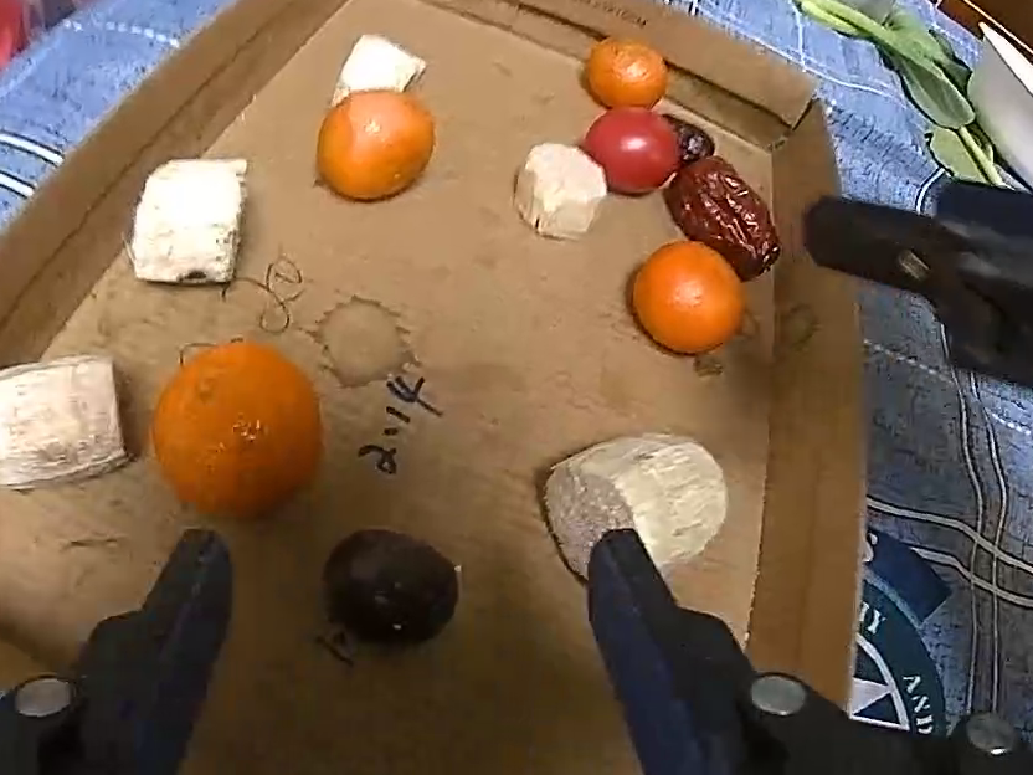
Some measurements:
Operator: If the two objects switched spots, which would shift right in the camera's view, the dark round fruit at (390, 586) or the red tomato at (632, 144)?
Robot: the dark round fruit
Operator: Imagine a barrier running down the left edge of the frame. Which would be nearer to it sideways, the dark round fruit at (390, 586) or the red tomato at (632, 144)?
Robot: the dark round fruit
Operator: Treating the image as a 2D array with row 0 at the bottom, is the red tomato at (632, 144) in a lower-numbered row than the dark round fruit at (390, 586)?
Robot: no
